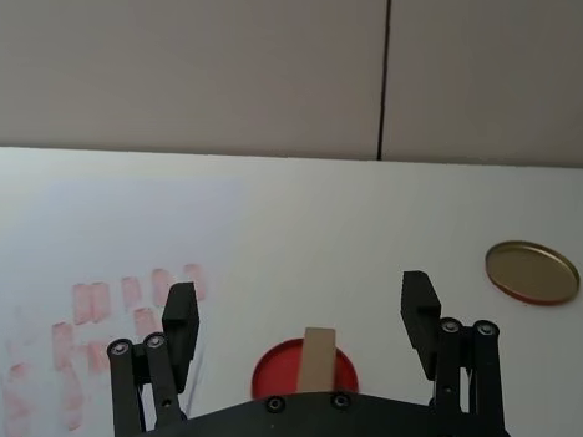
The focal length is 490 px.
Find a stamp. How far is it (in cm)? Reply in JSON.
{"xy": [319, 356], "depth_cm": 28.3}
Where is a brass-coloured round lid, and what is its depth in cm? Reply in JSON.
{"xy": [531, 270], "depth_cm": 39.1}
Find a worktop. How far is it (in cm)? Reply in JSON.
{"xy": [450, 217], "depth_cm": 45.3}
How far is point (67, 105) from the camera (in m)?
0.549
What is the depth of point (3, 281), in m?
0.399
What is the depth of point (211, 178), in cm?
51.4
